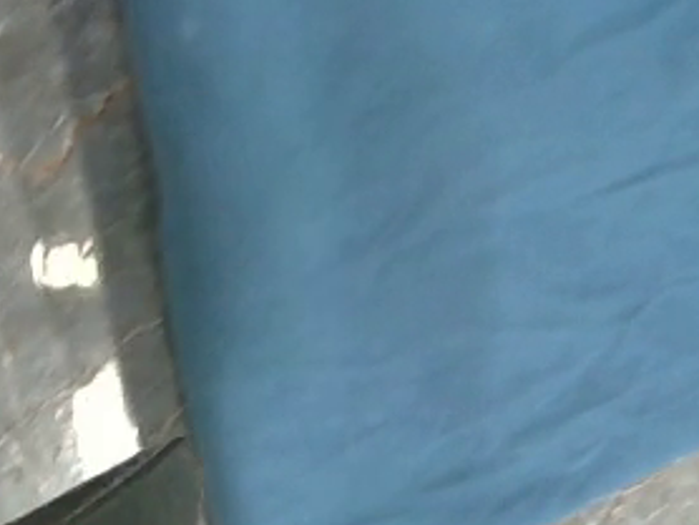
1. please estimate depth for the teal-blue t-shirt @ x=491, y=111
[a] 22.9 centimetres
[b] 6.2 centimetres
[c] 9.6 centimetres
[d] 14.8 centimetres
[a] 22.9 centimetres
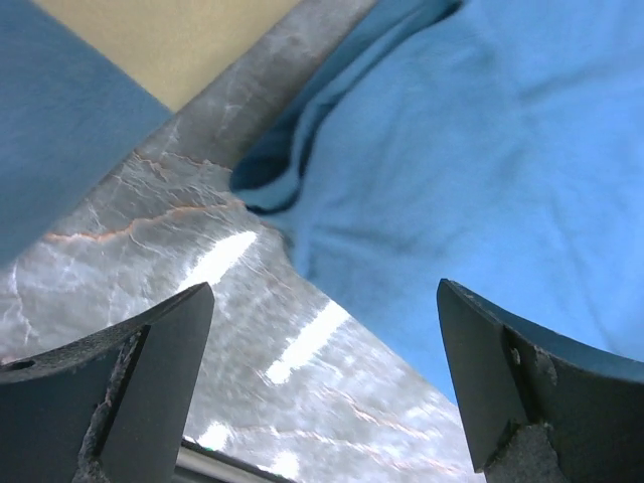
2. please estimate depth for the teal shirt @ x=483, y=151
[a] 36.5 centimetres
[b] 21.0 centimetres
[b] 21.0 centimetres
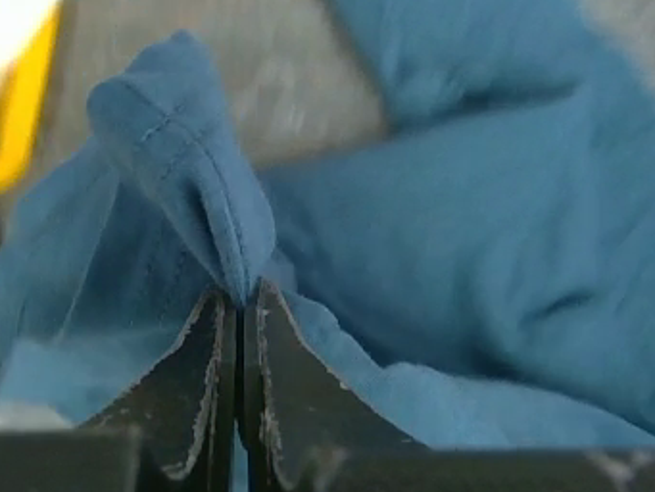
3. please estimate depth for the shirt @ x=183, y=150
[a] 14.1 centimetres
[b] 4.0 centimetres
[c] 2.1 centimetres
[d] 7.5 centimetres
[a] 14.1 centimetres
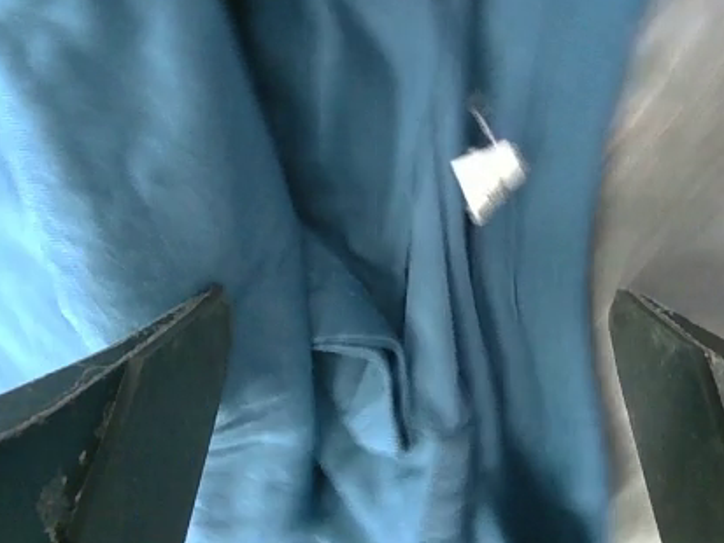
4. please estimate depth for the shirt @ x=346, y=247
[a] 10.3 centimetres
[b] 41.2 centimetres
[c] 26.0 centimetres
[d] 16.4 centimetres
[d] 16.4 centimetres
